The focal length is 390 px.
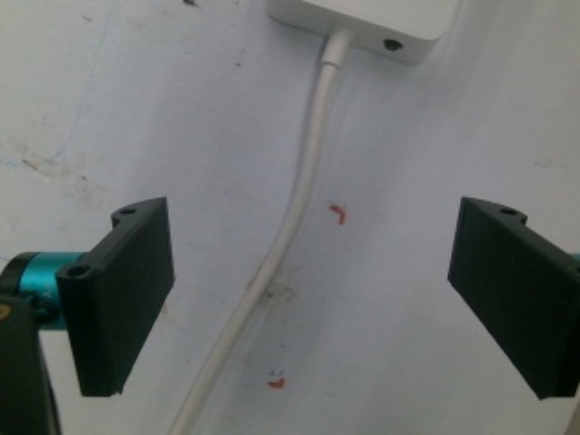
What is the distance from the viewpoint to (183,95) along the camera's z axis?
0.205 meters

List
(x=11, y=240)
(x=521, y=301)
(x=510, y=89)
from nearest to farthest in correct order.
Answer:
(x=521, y=301)
(x=510, y=89)
(x=11, y=240)

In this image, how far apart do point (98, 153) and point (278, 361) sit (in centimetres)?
14.9

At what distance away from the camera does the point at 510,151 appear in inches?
7.71

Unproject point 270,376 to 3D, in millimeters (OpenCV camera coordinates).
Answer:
(-10, 85, 210)

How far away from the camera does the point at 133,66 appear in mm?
207

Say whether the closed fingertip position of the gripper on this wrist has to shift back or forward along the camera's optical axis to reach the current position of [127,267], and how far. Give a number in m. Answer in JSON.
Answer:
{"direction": "back", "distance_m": 0.031}

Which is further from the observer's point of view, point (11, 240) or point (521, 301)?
point (11, 240)

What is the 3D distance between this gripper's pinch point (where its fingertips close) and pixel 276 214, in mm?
93

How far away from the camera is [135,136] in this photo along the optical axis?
208mm

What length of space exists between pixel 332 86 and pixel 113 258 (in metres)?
0.144

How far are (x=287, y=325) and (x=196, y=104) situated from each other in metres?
0.126

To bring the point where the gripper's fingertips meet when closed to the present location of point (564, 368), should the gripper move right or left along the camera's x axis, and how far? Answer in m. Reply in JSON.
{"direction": "right", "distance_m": 0.045}

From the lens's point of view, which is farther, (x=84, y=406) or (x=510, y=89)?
(x=84, y=406)

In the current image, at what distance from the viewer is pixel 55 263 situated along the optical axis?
8.0 centimetres

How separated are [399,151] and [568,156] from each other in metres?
0.081

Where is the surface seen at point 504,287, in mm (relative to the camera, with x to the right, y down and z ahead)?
(48, 16, 90)

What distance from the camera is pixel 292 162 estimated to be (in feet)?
0.667

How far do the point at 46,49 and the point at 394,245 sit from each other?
0.215m

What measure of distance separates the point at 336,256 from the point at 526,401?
0.121 m

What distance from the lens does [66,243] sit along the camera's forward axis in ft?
0.703

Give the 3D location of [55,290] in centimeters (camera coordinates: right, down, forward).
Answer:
(-4.7, 1.5, 7.6)

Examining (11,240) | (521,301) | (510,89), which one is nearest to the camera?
(521,301)

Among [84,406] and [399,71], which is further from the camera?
[84,406]

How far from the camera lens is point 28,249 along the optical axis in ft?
0.708

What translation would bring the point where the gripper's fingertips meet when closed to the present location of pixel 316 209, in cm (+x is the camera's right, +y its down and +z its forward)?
(0.7, -1.2, 9.0)

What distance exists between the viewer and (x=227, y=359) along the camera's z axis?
0.211 meters
